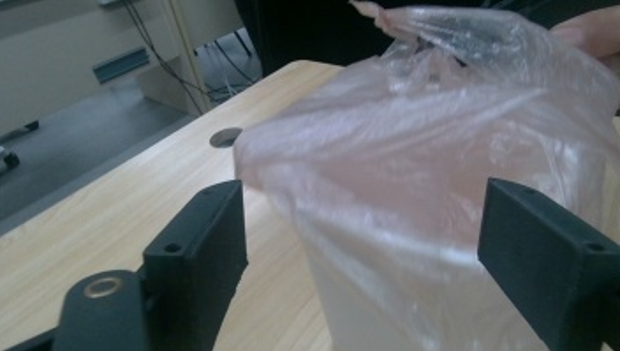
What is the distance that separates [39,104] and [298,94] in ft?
3.835

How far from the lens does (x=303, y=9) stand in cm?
142.4

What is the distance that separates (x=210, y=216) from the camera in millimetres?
81

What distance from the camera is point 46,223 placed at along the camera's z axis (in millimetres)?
433

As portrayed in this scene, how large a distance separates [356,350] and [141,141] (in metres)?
1.733

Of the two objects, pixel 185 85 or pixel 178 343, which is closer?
pixel 178 343

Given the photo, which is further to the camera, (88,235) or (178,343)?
(88,235)

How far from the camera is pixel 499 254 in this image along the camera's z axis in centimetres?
9.3

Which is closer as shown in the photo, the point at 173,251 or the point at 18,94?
the point at 173,251

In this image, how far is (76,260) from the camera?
0.380 m

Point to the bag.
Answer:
(444, 131)

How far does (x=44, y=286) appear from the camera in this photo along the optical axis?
359 mm

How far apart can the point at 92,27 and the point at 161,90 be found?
1.954 ft

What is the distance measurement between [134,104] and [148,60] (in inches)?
23.21

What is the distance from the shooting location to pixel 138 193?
45.2 cm

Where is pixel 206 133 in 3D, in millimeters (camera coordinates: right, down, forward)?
(-143, -59, 539)

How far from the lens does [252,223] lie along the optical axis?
0.384m

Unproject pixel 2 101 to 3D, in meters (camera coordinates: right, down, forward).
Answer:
(-0.978, -0.235, 1.254)
